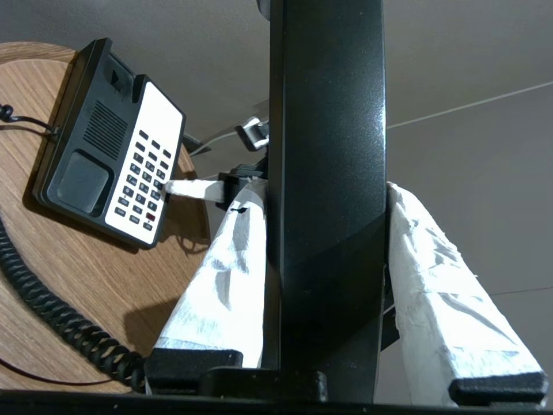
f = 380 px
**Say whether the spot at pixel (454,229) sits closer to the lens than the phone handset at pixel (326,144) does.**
no

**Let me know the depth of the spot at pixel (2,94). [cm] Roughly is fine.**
37 cm

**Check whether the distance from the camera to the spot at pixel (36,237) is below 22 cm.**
no

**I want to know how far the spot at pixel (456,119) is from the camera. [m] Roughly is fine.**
0.99 m

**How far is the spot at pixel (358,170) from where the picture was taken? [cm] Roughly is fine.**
10 cm

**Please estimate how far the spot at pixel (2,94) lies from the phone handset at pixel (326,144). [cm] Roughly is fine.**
40 cm

